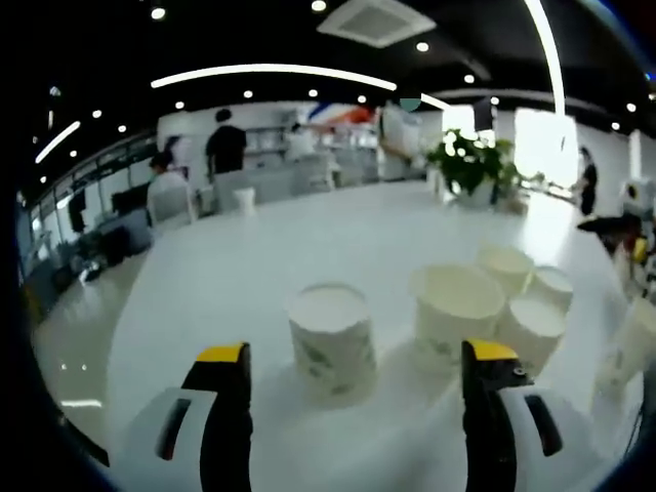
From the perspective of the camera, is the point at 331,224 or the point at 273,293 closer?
the point at 273,293

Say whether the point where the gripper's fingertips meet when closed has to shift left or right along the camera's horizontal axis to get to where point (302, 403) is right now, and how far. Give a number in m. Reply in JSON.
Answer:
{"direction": "left", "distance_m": 0.035}

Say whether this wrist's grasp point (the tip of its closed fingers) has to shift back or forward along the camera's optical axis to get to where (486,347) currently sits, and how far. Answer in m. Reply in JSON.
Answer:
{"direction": "back", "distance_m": 0.041}

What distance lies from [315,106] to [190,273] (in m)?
5.46

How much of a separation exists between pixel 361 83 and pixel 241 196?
224.56 inches

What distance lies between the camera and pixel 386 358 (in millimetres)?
187

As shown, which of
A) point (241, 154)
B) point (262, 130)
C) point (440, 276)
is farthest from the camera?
point (262, 130)

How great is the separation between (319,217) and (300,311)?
51.3cm

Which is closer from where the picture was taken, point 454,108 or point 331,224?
point 331,224

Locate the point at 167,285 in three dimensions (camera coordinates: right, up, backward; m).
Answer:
(-0.340, -0.063, -0.301)

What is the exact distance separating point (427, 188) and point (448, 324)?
1.13 meters

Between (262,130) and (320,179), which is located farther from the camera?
(262,130)

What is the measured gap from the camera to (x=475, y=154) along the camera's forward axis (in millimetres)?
580

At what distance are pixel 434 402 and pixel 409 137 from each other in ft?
5.13

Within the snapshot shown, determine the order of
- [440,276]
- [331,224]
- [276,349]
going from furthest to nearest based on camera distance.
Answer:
[331,224] > [276,349] > [440,276]

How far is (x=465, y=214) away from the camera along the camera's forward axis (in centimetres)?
62.6

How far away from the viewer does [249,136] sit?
380.8 centimetres

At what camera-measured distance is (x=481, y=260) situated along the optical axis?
18.4cm

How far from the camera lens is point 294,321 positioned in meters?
0.12

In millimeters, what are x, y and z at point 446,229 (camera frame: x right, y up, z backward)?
(244, 56, -507)

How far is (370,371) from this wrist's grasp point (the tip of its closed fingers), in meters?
0.04

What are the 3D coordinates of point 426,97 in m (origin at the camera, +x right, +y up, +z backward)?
(1.884, 3.703, -4.056)

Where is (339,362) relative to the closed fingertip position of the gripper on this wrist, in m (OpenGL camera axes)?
(-0.003, -0.016, 0.005)

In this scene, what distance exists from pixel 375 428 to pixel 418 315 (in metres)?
0.10

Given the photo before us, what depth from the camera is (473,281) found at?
0.500 ft

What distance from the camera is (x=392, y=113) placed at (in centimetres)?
131.5

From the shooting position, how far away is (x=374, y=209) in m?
0.68
